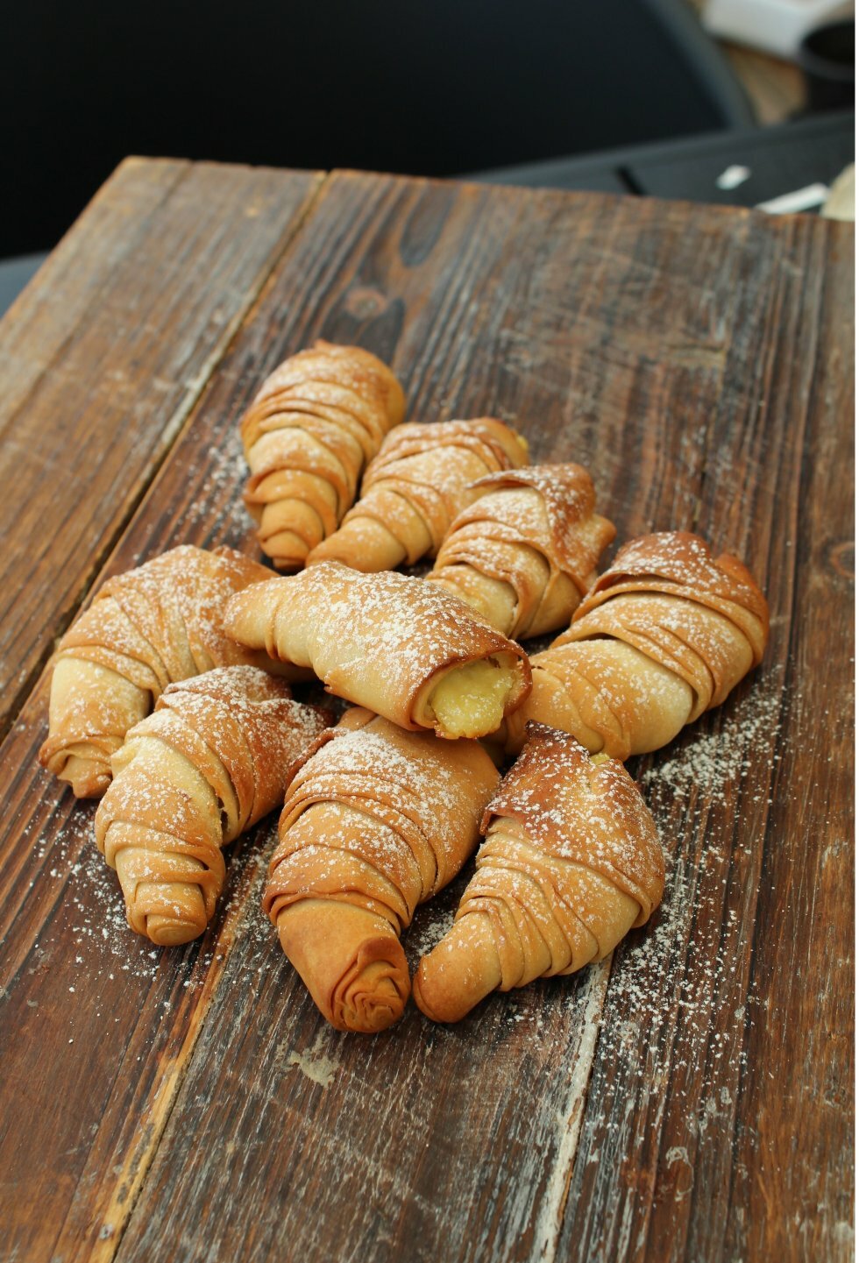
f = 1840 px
Compute the depth of the pile of pastries in camera coordinates.
[A] 36cm
[B] 61cm
[C] 105cm
[D] 181cm
[B]
Grasp planning: width of the lemon cream filling @ x=472, y=698?
[A] 1cm
[B] 3cm
[C] 7cm
[B]
Give me the width of the croissant-shaped pastry @ x=369, y=858, please.
[A] 15cm
[B] 25cm
[C] 6cm
[D] 9cm
[C]
Any idea how wide the pile of pastries is?
[A] 56cm
[B] 26cm
[B]
